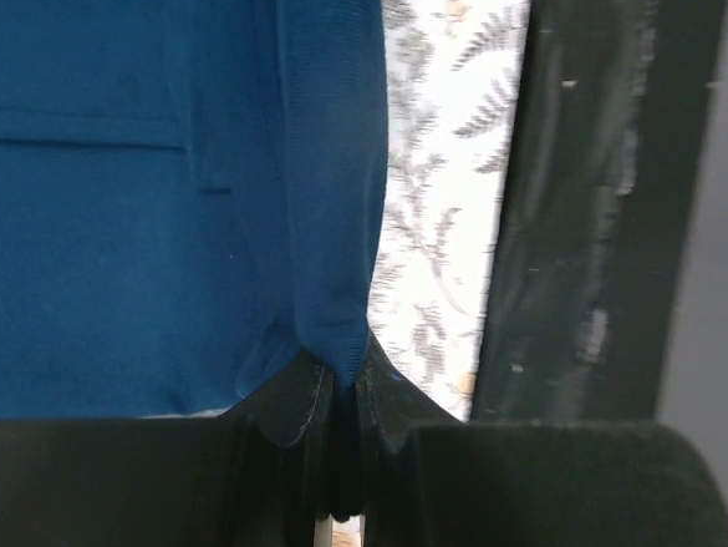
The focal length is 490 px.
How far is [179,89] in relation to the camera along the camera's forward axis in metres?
0.173

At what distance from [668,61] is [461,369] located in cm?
20.2

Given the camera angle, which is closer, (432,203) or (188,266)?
(188,266)

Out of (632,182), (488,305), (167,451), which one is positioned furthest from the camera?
(632,182)

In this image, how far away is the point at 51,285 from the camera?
17.0 cm

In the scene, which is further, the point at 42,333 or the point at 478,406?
the point at 478,406

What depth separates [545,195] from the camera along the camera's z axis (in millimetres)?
248

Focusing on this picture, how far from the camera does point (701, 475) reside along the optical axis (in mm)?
32

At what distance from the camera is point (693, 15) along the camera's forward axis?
27.0 cm

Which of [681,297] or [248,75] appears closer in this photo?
[248,75]

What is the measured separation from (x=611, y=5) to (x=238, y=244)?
0.744 ft

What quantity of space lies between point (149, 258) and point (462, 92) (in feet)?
0.506

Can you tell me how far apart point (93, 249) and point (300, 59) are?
108 mm

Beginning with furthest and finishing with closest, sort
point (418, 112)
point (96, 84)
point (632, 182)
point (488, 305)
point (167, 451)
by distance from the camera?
1. point (632, 182)
2. point (488, 305)
3. point (418, 112)
4. point (96, 84)
5. point (167, 451)

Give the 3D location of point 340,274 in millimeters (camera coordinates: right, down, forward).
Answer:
(-6, 0, 119)

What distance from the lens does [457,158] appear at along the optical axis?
22.7 cm

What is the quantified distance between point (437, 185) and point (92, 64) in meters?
0.145

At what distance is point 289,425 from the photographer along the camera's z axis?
0.074 metres

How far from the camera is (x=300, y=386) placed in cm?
9.4

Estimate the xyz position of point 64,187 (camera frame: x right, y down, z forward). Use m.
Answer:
(-0.106, -0.030, 0.169)

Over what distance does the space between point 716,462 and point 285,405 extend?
0.211 feet

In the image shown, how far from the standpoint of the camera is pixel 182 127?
0.175m

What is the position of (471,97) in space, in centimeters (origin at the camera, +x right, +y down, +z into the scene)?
(5.0, -8.1, 22.8)
